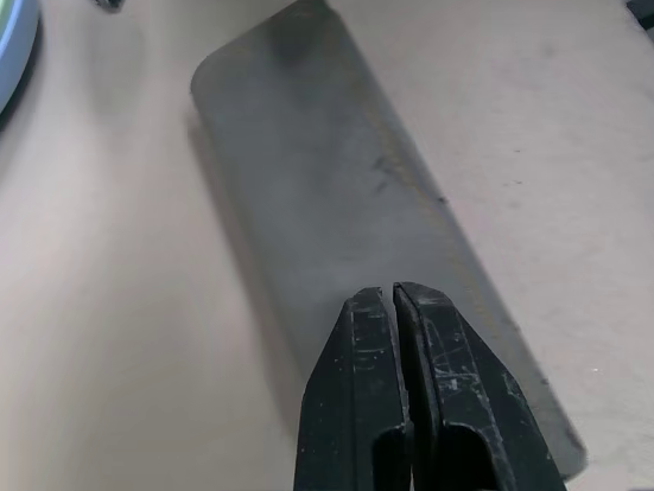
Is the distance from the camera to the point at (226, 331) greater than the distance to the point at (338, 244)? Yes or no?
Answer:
yes
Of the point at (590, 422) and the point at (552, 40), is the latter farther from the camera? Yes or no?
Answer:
yes
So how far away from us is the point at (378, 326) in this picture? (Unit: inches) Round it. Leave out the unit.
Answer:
3
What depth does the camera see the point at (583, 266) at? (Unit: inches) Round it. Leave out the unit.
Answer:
5
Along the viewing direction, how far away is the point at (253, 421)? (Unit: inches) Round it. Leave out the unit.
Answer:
6
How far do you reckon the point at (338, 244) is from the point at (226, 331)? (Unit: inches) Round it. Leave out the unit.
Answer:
2
